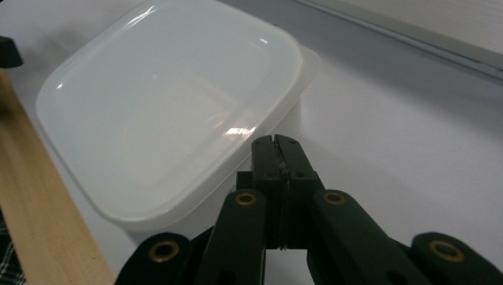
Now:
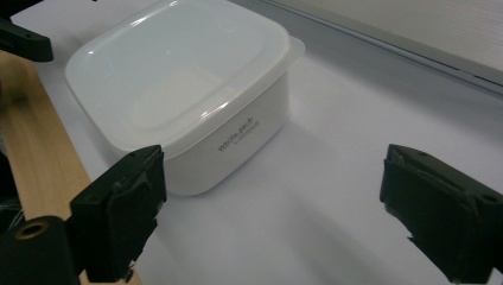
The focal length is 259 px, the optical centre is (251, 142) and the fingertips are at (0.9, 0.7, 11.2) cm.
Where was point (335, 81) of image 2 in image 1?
[345, 83]
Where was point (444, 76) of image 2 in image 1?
[461, 69]
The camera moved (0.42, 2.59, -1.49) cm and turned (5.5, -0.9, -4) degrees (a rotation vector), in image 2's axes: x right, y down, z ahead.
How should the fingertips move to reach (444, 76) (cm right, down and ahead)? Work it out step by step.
Match in image 1: (461, 69)
Lens distortion: small
Corrected for the turn = (461, 69) rotated by (-5.5, 0.9, 4) degrees = (467, 109)
Parallax in y = 109 - 76 = 33 px
Pixels from centre = 109 - 142 = -33 px
Depth = (focal length × move down - pixels from centre × move ahead) / parallax = (259 × 2.59 - (-33) × (-1.49)) / 33 = (670.81 - 49.17) / 33 = 621.64 / 33 = 18.8 cm
Right of the camera ≈ 14.2 cm
Down from the camera ≈ -4.8 cm
Offset = (right, down, depth) - fingertips = (14.2, -4.8, 18.8) - (0.9, 0.7, 11.2) = (13.3, -5.5, 7.6) cm
Between the fingers? no
